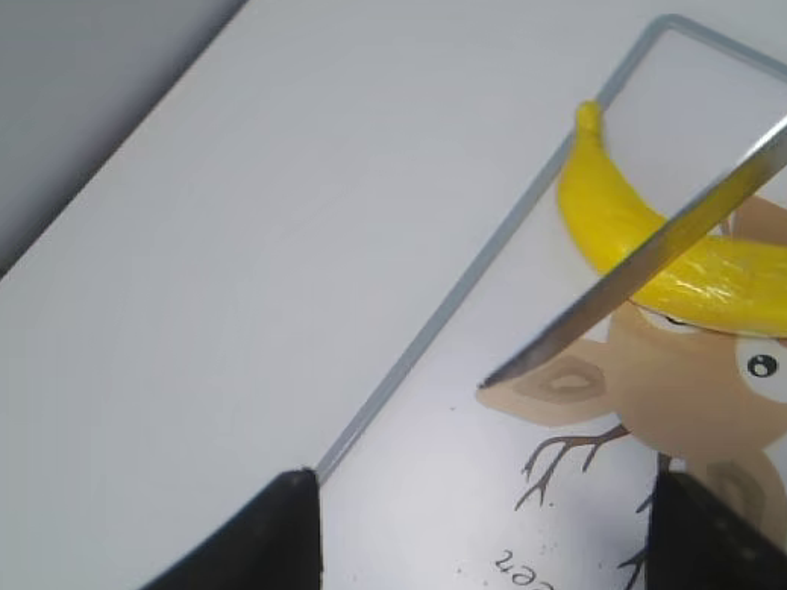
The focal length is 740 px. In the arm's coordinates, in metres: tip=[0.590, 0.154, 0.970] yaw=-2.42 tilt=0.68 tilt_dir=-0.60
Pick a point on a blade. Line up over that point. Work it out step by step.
Blade: at (640, 263)
Spot straight below the gripper: (565, 550)
Offset right in the picture ≈ 0.036 m
Offset up in the picture ≈ 0.107 m
Picture right, in the arm's axes = (cos(yaw), sin(yaw)) = (cos(-2.42), sin(-2.42)) = (-0.751, -0.661)
Picture up, in the arm's axes = (-sin(yaw), cos(yaw)) = (0.661, -0.751)
Move = offset right × picture right + offset up × picture up = 0.036 × (-0.751, -0.661) + 0.107 × (0.661, -0.751) = (0.044, -0.104) m
New position = tip + move = (0.590, 0.154) + (0.044, -0.104) = (0.634, 0.050) m
Distance to move = √(0.044² + (-0.104)²) = 0.113 m
Lined up already (within 0.02 m)? 0.113 ≥ 0.02, so no
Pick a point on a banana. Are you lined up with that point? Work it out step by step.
Banana: at (734, 285)
Spot straight below the gripper: (565, 550)
Offset right in the picture ≈ 0.068 m
Offset up in the picture ≈ 0.094 m
Picture right, in the arm's axes = (cos(yaw), sin(yaw)) = (cos(-2.42), sin(-2.42)) = (-0.751, -0.661)
Picture up, in the arm's axes = (-sin(yaw), cos(yaw)) = (0.661, -0.751)
Move = offset right × picture right + offset up × picture up = 0.068 × (-0.751, -0.661) + 0.094 × (0.661, -0.751) = (0.011, -0.116) m
New position = tip + move = (0.590, 0.154) + (0.011, -0.116) = (0.601, 0.038) m
Distance to move = √(0.011² + (-0.116)²) = 0.117 m
Lined up (within 0.02 m)? 0.117 ≥ 0.02, so no
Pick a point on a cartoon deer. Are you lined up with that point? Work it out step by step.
Cartoon deer: at (670, 376)
Spot straight below the gripper: (565, 550)
Offset right in the picture ≈ 0.046 m
Offset up in the picture ≈ 0.069 m
Picture right, in the arm's axes = (cos(yaw), sin(yaw)) = (cos(-2.42), sin(-2.42)) = (-0.751, -0.661)
Picture up, in the arm's axes = (-sin(yaw), cos(yaw)) = (0.661, -0.751)
Move = offset right × picture right + offset up × picture up = 0.046 × (-0.751, -0.661) + 0.069 × (0.661, -0.751) = (0.011, -0.082) m
New position = tip + move = (0.590, 0.154) + (0.011, -0.082) = (0.601, 0.072) m
Distance to move = √(0.011² + (-0.082)²) = 0.083 m
Lined up (within 0.02 m)? 0.083 ≥ 0.02, so no
